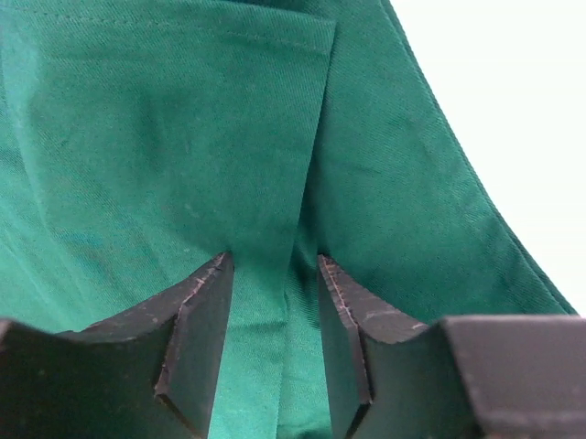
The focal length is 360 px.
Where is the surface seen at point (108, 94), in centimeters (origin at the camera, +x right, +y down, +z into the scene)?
(-6.5, -4.7, 13.0)

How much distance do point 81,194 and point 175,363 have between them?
0.336ft

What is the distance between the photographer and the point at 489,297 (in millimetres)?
133

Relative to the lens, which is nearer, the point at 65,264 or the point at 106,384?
the point at 106,384

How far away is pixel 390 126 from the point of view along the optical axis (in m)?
0.115

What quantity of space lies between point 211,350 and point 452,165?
100 millimetres

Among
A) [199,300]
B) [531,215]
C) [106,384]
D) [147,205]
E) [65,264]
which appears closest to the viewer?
[106,384]

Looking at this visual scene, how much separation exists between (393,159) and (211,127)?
6.4 centimetres

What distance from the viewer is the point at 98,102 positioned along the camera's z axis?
0.433 feet

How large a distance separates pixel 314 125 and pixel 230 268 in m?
0.069

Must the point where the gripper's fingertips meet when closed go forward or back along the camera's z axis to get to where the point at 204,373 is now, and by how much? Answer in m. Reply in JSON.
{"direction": "back", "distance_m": 0.039}

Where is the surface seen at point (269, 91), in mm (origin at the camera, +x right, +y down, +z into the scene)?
(-5, -43, 117)

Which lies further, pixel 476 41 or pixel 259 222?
pixel 259 222

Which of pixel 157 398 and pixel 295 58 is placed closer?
pixel 157 398

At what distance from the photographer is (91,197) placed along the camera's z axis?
15.1 cm

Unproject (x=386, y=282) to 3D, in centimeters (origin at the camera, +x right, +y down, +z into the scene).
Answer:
(4.0, 2.3, 14.1)

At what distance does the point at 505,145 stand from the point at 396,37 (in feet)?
0.160

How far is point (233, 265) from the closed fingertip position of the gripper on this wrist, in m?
0.018

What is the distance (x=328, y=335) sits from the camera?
0.118m

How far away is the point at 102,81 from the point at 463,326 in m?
0.139

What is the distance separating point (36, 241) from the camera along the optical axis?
6.88 inches

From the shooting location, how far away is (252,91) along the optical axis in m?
0.118

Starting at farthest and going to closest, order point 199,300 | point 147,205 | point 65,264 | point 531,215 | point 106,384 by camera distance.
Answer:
1. point 65,264
2. point 147,205
3. point 531,215
4. point 199,300
5. point 106,384

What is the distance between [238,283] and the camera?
15.7 centimetres

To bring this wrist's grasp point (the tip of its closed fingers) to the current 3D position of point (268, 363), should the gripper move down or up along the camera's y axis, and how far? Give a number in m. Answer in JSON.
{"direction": "down", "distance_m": 0.053}

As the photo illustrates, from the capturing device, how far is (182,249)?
15.5 cm

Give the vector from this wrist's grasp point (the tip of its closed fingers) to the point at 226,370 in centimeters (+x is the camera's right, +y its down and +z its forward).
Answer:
(-2.5, 5.9, 3.4)
